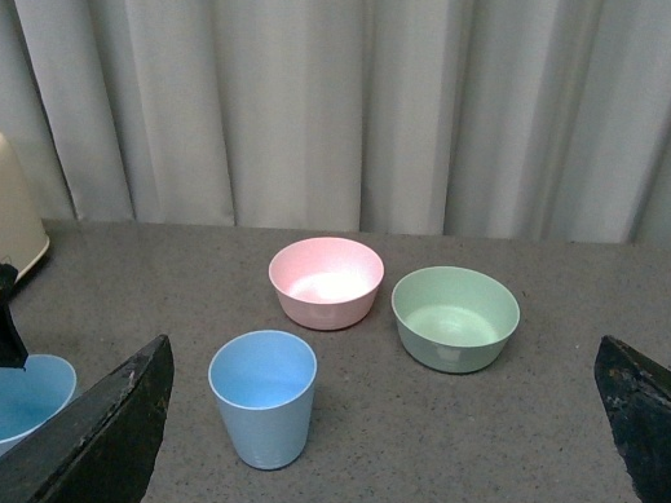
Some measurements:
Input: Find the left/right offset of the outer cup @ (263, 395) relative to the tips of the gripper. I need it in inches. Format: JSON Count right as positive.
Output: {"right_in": -2.5}
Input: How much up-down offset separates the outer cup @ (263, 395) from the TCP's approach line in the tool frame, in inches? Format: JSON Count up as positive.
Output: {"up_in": -9.9}
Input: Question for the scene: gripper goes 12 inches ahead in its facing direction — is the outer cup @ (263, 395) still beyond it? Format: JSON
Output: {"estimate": false}
